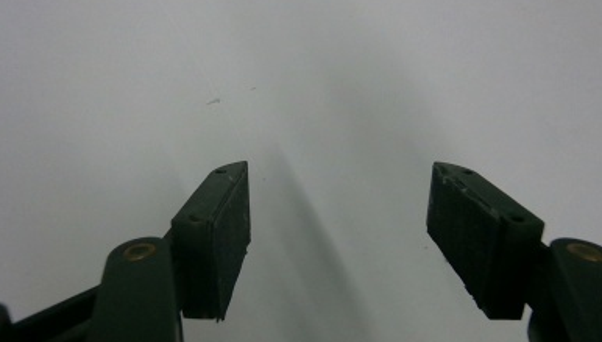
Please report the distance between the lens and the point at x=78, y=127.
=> approximately 15 cm
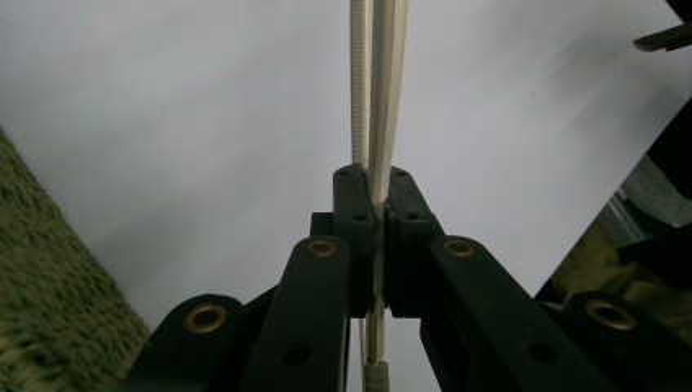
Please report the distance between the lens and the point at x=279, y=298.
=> approximately 6 cm
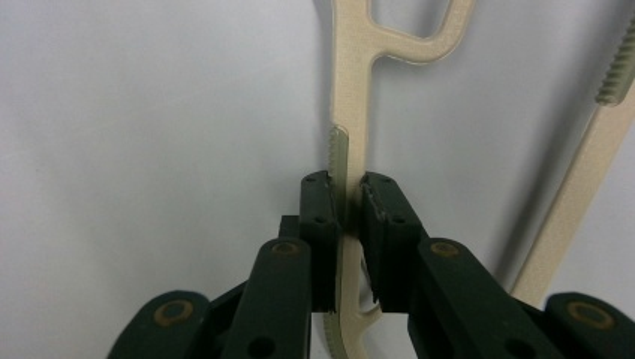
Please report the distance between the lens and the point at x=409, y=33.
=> approximately 8 cm
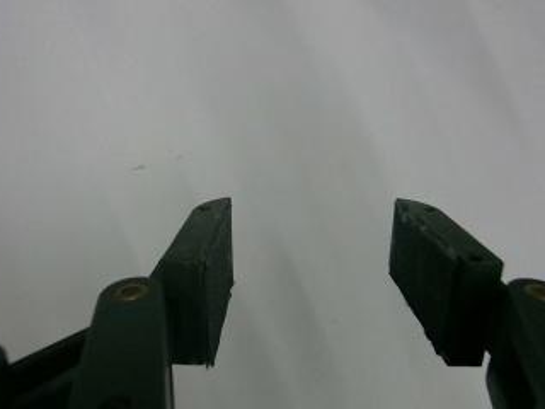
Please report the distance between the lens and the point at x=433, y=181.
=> approximately 21 cm
